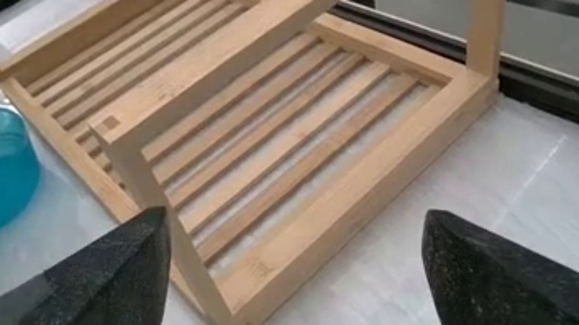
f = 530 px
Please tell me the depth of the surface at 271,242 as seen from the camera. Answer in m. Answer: Roughly 0.323 metres
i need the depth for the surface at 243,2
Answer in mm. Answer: Roughly 541 millimetres
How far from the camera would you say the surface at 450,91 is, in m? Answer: Roughly 0.376 metres
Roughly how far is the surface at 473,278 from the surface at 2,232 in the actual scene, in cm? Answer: Roughly 40.9 centimetres
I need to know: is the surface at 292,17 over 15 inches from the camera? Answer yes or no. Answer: No
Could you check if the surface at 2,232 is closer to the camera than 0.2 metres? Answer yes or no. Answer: No
